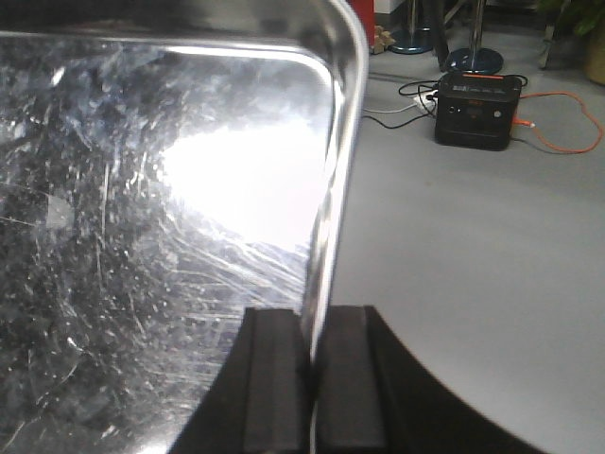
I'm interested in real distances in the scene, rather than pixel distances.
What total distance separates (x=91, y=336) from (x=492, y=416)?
4.569ft

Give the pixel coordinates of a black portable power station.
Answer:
[475, 111]

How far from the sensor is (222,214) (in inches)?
7.20

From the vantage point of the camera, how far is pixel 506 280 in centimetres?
129.3

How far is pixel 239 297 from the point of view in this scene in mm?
168

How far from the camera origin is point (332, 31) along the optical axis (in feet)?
0.60

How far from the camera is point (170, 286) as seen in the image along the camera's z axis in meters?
0.17

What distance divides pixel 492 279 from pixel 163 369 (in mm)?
1265

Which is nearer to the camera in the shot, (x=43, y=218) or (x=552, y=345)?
(x=43, y=218)

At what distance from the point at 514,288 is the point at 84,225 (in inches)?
50.39

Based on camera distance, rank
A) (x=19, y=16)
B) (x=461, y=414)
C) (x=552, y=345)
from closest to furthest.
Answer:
(x=461, y=414) < (x=19, y=16) < (x=552, y=345)

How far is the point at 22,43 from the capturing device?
230 millimetres

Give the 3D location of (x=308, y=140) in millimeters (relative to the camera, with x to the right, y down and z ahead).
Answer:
(3, -29, 185)

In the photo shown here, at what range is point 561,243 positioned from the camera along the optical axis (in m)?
1.54

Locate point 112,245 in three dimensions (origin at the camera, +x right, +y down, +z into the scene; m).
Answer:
(-0.077, 0.014, 0.188)

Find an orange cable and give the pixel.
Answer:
(599, 129)

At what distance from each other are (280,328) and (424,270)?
1267 millimetres

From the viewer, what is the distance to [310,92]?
0.624ft

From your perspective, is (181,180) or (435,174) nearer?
(181,180)
